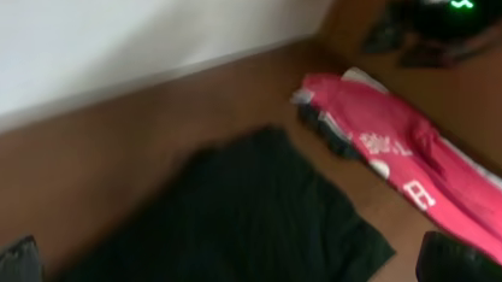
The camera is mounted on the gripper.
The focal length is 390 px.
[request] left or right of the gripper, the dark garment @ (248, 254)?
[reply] Right
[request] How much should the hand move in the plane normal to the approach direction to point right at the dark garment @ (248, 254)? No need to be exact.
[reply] Right by 21 mm, down by 319 mm
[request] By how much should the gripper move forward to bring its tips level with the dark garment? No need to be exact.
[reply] 313 mm
